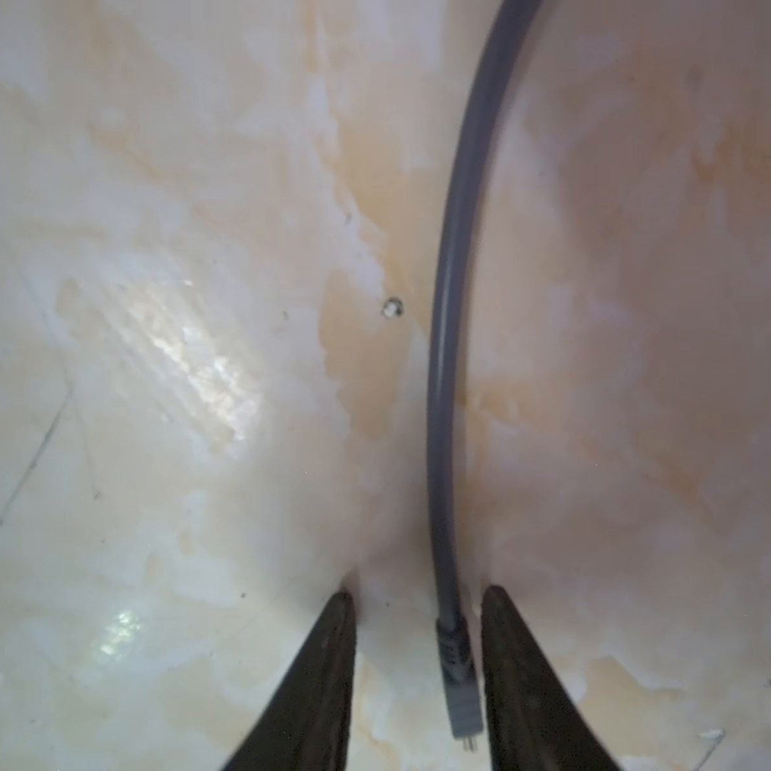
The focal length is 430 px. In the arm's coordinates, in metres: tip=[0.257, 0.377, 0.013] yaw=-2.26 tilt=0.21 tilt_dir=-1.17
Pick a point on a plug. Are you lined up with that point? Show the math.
Plug: pixel (461, 701)
Going straight down, the gripper lands at: (420, 612)
Gap right in the picture ≈ 0.009 m
Gap up in the picture ≈ -0.022 m
Picture right, in the arm's axes = (cos(yaw), sin(yaw)) = (cos(-2.26), sin(-2.26)) = (-0.636, -0.772)
Picture up, in the arm's axes = (-sin(yaw), cos(yaw)) = (0.772, -0.636)
Move = gap right × picture right + gap up × picture up = 0.009 × (-0.636, -0.772) + (-0.022) × (0.772, -0.636) = (-0.023, 0.007) m
Goal = tip + move = (0.257, 0.377) + (-0.023, 0.007) = (0.234, 0.384) m
Distance to move = √((-0.023)² + 0.007²) = 0.024 m
Lined up (within 0.02 m)? 0.024 ≥ 0.02, so no
